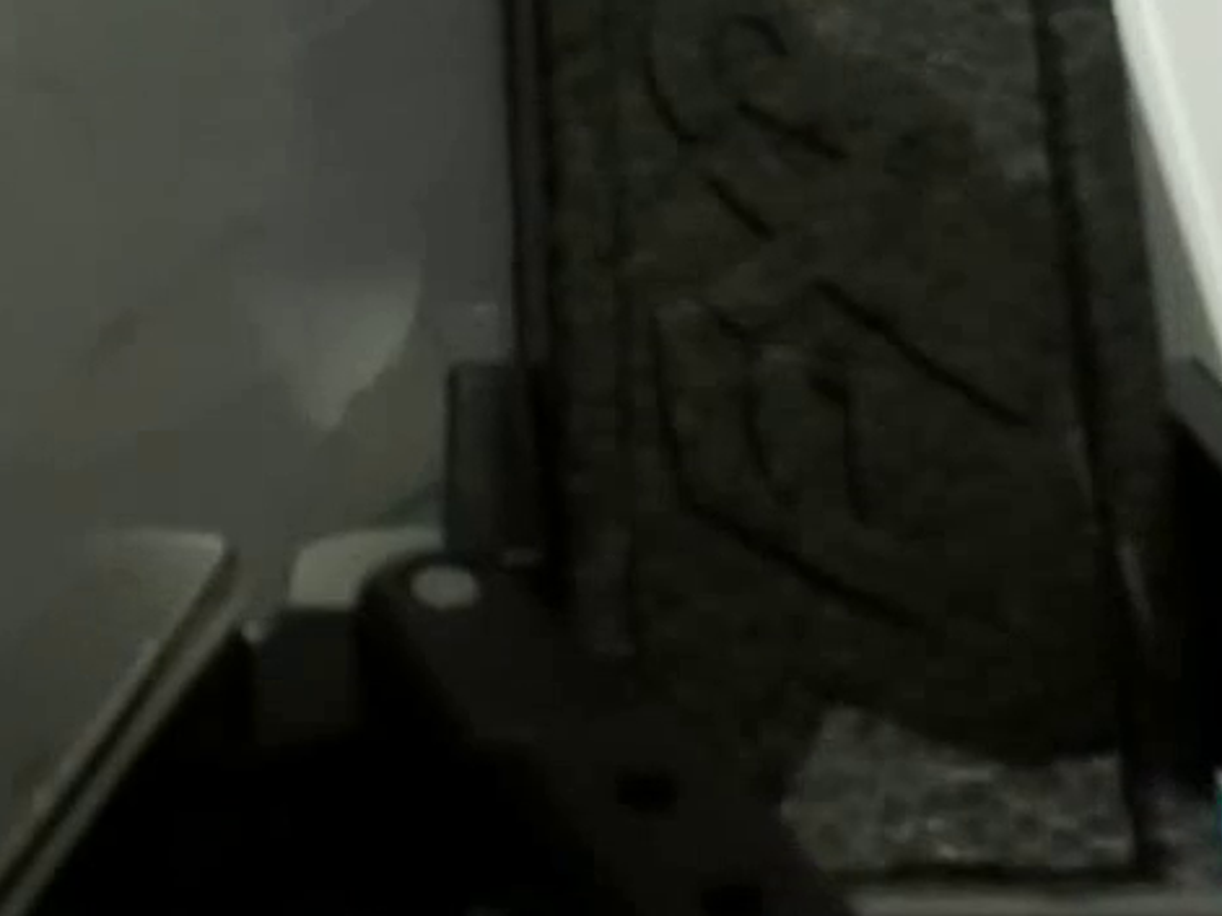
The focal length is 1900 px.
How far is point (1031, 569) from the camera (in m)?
0.14
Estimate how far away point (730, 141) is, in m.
0.15
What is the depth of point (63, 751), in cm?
10.3
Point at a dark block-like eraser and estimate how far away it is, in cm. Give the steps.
Pixel: (839, 302)
Edges: (526, 257), (1136, 183)
Apparent span = √((1136 - 526)² + (257 - 183)²) = 614 px
Physical span ≈ 5.0 cm
Distance from the camera = focal length · physical span / apparent span = 1900 · 5.0 / 614 = 15.5 cm
